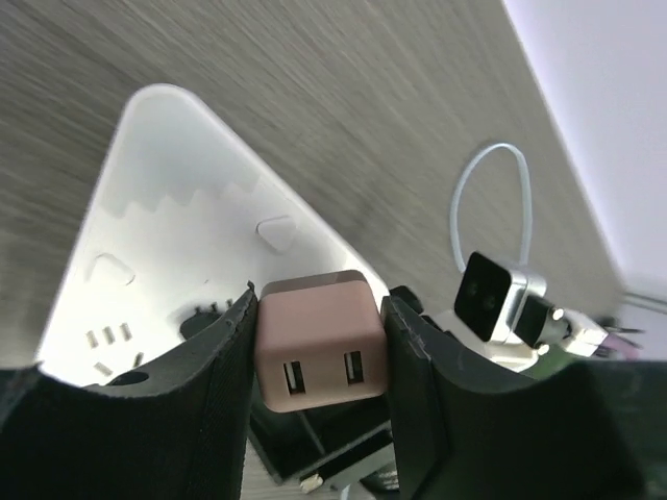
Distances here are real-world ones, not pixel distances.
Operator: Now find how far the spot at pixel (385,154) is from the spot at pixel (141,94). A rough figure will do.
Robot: About 0.19m apart.
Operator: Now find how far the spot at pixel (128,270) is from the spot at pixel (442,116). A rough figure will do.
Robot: About 0.26m apart.
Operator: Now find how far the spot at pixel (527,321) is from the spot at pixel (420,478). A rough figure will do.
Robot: About 0.14m apart.
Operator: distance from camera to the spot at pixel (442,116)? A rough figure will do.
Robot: It's about 0.32m away.
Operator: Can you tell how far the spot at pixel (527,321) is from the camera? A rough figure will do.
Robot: Somewhere near 0.20m.
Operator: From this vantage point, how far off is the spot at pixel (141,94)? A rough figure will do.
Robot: It's roughly 0.14m from the lens.
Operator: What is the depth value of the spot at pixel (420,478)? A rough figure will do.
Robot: It's 0.09m away.
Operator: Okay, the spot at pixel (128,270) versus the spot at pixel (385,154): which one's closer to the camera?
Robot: The spot at pixel (128,270) is the nearer one.
